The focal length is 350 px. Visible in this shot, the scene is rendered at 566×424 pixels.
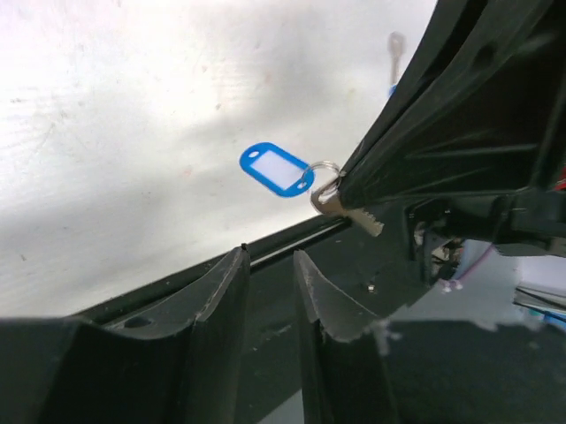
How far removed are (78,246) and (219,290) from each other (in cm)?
14.9

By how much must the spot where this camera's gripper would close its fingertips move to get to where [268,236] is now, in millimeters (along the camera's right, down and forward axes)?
(-6, 0, 141)

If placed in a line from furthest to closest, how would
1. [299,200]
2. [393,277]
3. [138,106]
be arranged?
[393,277] > [299,200] > [138,106]

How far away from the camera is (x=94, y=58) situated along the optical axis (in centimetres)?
20.0

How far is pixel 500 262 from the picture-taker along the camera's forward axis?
617 mm

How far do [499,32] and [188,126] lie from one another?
0.615ft

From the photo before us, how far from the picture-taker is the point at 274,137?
0.284 m

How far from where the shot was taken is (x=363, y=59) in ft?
1.119

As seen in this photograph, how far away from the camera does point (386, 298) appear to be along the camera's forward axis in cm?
40.2

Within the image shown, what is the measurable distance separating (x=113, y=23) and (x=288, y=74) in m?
0.134

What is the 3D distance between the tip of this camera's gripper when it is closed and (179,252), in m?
0.116

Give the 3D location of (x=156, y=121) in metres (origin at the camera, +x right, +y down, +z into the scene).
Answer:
(-0.081, -0.062, 0.225)

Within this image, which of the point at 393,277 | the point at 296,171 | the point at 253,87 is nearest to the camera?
the point at 296,171

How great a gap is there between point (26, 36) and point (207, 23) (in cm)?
10.9

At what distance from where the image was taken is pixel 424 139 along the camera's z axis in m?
0.135

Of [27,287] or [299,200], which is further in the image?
[299,200]

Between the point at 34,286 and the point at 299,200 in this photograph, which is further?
the point at 299,200

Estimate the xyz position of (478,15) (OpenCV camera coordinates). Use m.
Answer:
(0.067, -0.069, 0.118)

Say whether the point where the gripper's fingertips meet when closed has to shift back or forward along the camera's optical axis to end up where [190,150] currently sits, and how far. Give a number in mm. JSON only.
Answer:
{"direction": "forward", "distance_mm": 92}

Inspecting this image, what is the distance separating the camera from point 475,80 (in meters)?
0.112

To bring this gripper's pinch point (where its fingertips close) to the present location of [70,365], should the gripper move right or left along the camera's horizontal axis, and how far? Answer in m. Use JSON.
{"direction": "left", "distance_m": 0.016}

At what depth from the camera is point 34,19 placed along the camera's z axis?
18.2cm

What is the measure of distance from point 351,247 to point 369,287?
0.055 m

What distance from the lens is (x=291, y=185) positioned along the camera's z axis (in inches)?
6.59

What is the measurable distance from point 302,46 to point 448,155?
0.657 ft

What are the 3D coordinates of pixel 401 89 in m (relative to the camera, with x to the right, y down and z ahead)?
(0.050, -0.052, 0.143)

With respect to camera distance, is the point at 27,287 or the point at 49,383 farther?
the point at 27,287
